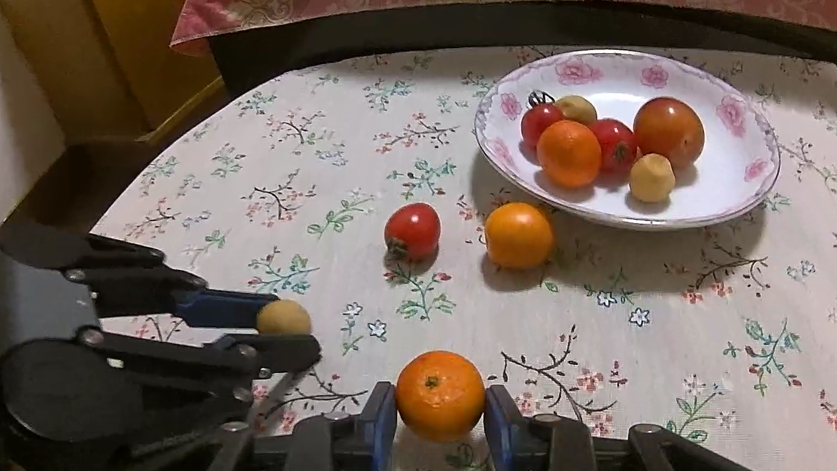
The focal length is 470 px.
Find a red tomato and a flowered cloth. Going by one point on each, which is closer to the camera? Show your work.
Red tomato: pixel (410, 229), depth: about 22.8 cm
Flowered cloth: pixel (774, 337), depth: about 17.5 cm
Comparison: 17.5 < 22.8
Closer to the camera: flowered cloth
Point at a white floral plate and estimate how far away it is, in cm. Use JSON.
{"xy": [736, 170], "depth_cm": 22.6}
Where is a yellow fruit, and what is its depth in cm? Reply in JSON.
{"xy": [653, 178], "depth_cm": 21.6}
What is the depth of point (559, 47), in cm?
34.5
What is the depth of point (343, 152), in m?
0.319
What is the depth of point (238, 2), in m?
0.395
